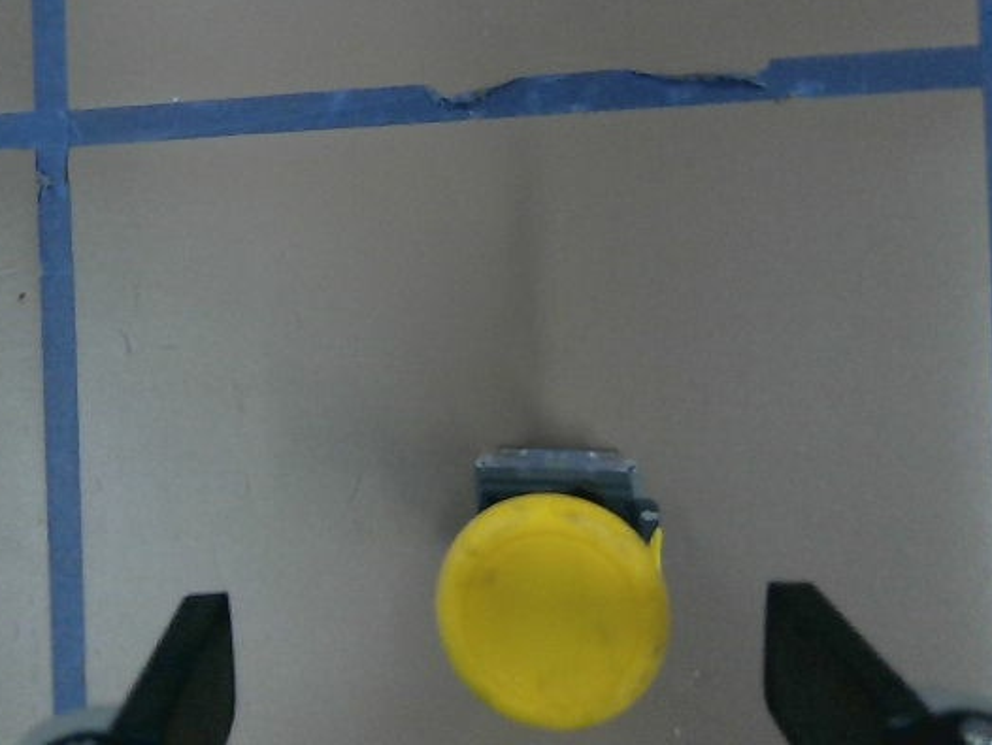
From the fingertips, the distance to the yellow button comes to 2.4cm.
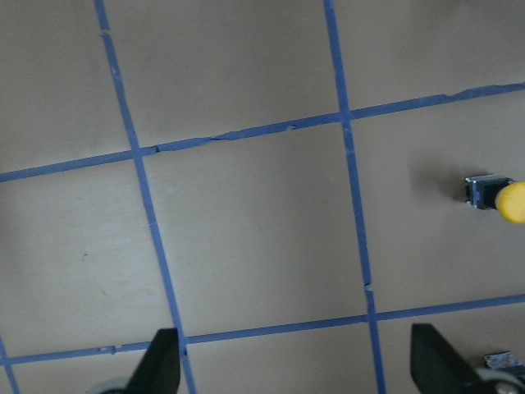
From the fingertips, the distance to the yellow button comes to 28.7cm.
